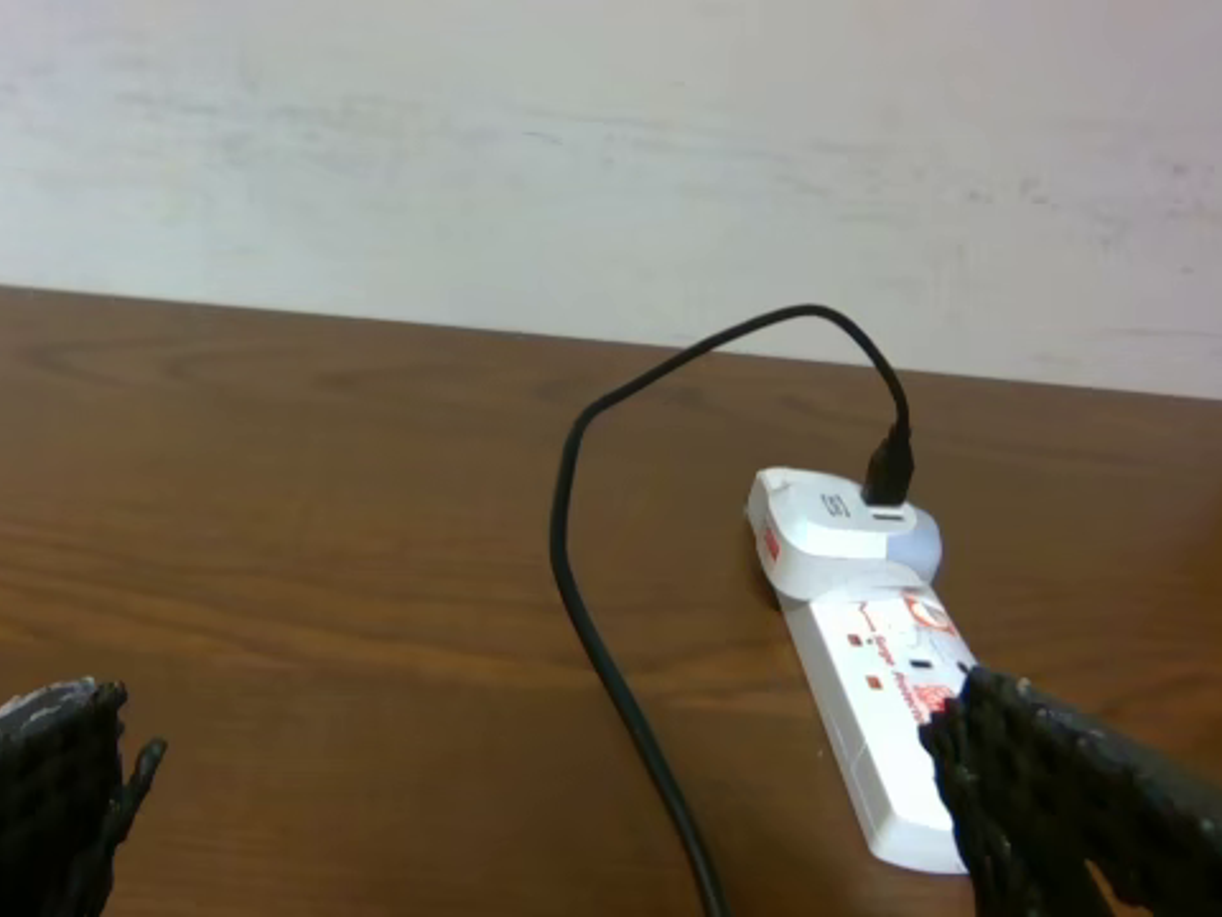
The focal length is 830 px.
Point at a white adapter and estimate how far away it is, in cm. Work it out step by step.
Location: (846, 551)
Edge pixels: (812, 690), (957, 635)
Size in pixels = √((957 - 812)² + (690 - 635)²) = 155 px
True size ≈ 6.2 cm
Depth = focal length · true size / size in pixels = 830 · 6.2 / 155 = 33.2 cm
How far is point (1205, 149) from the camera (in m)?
0.520
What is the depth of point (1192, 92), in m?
0.504
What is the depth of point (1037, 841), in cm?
8.0
